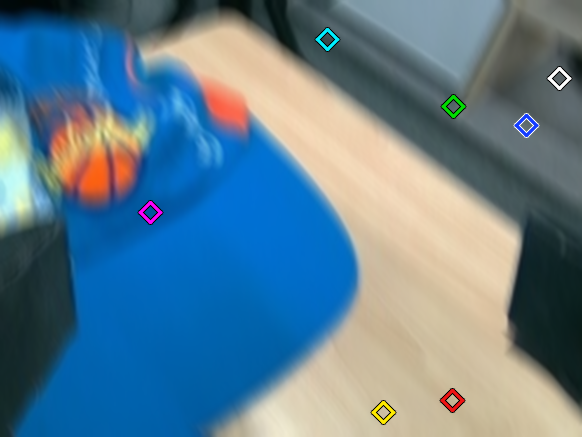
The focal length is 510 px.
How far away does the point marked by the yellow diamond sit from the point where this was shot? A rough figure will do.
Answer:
40 cm
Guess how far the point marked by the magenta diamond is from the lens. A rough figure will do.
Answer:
18 cm
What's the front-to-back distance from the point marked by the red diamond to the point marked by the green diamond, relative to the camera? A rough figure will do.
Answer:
119 cm
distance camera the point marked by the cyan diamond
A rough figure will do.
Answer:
174 cm
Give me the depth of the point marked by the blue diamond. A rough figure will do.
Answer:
160 cm
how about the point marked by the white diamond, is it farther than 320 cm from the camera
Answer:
No
